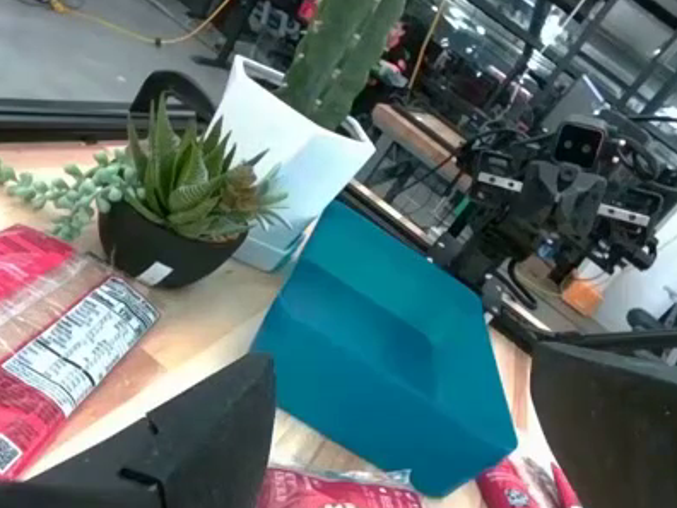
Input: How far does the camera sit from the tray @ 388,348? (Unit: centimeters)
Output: Maybe 50.2 cm.
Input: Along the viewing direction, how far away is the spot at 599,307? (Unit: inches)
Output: 176.6 in from the camera.
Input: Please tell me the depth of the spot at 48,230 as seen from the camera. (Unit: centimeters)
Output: About 36.5 cm from the camera.
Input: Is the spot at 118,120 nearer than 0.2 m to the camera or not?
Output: No
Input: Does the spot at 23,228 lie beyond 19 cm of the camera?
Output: Yes
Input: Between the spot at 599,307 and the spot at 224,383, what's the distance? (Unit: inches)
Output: Approximately 193.7 in.
